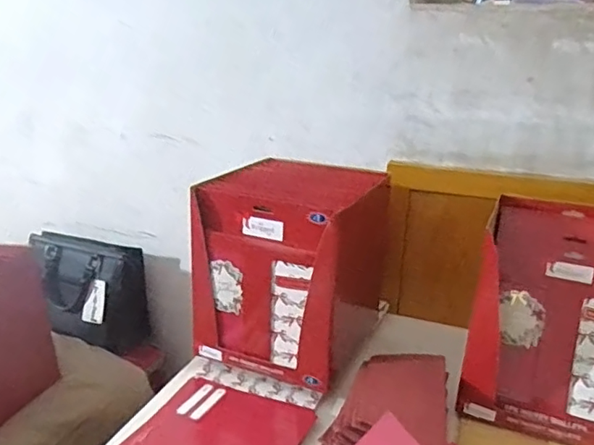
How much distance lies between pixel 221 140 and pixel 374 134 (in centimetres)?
30.5

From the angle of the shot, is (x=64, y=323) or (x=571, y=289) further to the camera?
(x=64, y=323)

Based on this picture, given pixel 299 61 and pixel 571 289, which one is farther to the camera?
pixel 299 61

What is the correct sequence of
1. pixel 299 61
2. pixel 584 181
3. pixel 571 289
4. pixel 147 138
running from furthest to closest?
pixel 147 138 > pixel 299 61 > pixel 584 181 > pixel 571 289

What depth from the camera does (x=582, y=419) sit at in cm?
65.0

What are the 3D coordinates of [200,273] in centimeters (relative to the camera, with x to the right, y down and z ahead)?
(-12.7, 6.7, 72.1)

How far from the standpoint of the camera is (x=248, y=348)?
2.617 feet

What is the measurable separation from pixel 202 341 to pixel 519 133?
0.562m

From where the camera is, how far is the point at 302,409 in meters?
0.700

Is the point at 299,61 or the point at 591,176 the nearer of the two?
the point at 591,176

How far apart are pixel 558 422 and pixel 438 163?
1.389ft

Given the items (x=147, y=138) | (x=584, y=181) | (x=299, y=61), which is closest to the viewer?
(x=584, y=181)

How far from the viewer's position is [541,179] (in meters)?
0.852

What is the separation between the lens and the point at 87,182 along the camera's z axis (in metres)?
1.217

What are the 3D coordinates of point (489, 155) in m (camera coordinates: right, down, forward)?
(0.304, -0.106, 0.878)

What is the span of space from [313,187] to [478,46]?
0.352m

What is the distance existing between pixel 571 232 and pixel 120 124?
0.868m

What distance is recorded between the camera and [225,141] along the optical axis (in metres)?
1.065

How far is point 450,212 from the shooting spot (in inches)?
35.77

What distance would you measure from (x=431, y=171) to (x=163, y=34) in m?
0.563

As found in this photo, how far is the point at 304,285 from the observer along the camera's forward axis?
661mm

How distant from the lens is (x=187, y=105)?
1.075 metres

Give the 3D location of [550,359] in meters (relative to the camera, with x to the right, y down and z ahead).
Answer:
(0.314, 0.170, 0.685)
